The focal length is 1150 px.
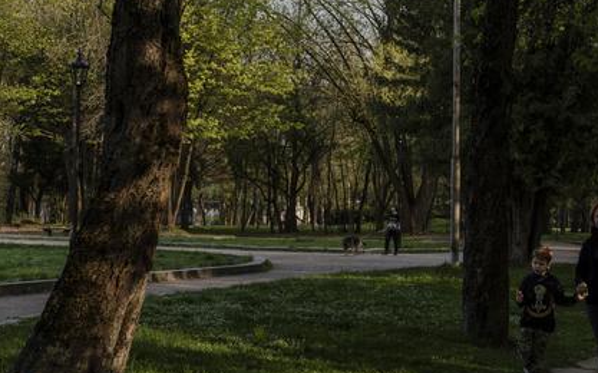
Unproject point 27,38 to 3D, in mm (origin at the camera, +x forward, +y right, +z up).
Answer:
(46451, -10775, 5919)

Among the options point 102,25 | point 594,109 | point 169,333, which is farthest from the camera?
point 102,25

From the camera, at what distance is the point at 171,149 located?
7.33 metres

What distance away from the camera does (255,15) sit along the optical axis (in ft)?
162

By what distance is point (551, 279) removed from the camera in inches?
409

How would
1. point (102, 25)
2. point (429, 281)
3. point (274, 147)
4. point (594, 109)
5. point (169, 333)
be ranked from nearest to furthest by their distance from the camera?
point (169, 333), point (429, 281), point (594, 109), point (102, 25), point (274, 147)

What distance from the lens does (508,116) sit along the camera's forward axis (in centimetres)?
1263

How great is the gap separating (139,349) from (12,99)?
1487 inches

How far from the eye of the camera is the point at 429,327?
13.9 m

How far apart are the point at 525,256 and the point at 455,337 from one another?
54.9 feet

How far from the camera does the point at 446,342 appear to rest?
1264cm

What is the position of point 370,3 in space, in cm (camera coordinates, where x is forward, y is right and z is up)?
(4936, 310, 790)

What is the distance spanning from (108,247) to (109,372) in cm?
78

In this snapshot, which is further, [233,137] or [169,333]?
[233,137]

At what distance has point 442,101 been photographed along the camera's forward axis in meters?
31.9

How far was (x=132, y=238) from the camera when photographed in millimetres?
7252

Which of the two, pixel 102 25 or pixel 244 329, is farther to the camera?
pixel 102 25

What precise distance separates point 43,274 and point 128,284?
14.6 meters

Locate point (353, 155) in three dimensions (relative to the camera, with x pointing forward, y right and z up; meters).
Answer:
(66.86, 3.19, 1.80)

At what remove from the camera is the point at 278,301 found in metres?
17.0

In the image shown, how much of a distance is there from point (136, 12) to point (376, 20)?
140ft

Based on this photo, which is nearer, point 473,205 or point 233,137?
point 473,205

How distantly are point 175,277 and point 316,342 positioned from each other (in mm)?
11483
